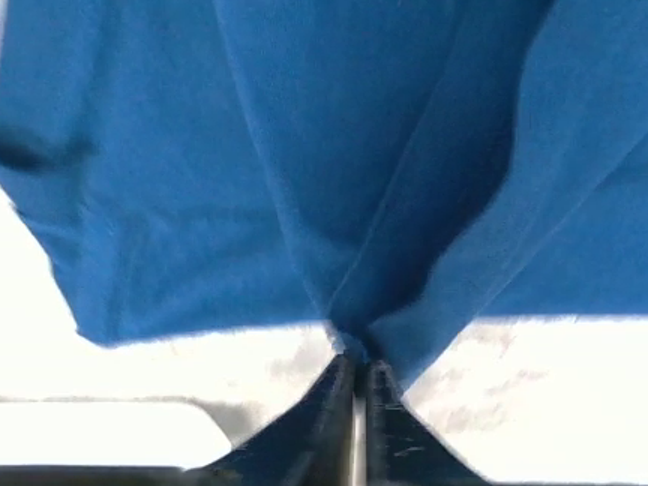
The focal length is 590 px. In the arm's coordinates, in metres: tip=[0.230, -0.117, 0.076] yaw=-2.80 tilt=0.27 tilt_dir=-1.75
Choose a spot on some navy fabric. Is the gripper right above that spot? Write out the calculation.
Navy fabric: at (396, 138)
Spot straight below the gripper: (344, 253)
Error right in the picture ≈ 0.018 m
Error up in the picture ≈ 0.035 m
Picture right, in the arm's axes = (cos(yaw), sin(yaw)) = (cos(-2.80), sin(-2.80)) = (-0.942, -0.335)
Picture up, in the arm's axes = (-sin(yaw), cos(yaw)) = (0.335, -0.942)
Move = error right × picture right + error up × picture up = 0.018 × (-0.942, -0.335) + 0.035 × (0.335, -0.942) = (-0.005, -0.039) m
Goal = tip + move = (0.230, -0.117) + (-0.005, -0.039) = (0.225, -0.156) m
Length of the move = √((-0.005)² + (-0.039)²) = 0.039 m
Lined up (within 0.02 m)? 0.039 ≥ 0.02, so no
